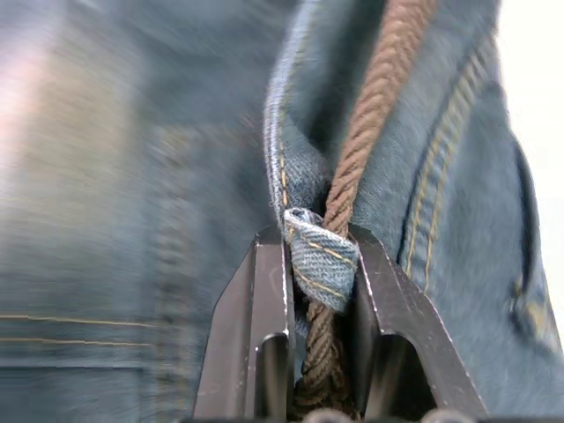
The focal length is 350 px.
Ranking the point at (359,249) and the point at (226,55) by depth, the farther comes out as the point at (226,55).
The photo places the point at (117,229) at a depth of 0.126 metres.
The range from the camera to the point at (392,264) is 0.070 metres.
